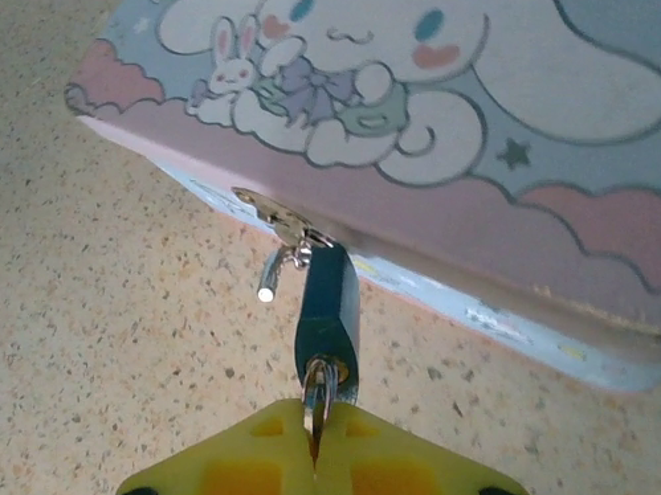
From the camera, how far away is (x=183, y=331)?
0.640 ft

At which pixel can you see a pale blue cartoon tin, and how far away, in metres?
[480, 62], 0.099 metres

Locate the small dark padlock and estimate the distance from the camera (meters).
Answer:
(327, 301), 0.095 meters

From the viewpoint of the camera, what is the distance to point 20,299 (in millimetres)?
239

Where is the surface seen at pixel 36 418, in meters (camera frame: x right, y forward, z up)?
(-0.120, 0.207, -0.070)

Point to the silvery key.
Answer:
(269, 275)

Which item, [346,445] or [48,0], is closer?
[346,445]

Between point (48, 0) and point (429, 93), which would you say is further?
point (48, 0)

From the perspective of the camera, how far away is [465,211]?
0.298 feet

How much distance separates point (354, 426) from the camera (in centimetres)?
8.2

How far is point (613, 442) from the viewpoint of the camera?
0.431 feet

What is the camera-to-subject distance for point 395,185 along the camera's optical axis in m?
0.097

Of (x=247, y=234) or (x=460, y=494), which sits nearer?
(x=460, y=494)

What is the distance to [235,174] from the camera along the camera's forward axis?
113 millimetres

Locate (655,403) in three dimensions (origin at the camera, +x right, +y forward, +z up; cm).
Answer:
(8.0, 13.1, -3.9)

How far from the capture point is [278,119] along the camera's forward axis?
113 mm

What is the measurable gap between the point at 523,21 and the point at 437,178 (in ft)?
0.115

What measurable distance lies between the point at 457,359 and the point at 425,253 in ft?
0.238

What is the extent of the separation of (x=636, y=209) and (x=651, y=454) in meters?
0.079

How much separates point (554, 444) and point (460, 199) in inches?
3.22
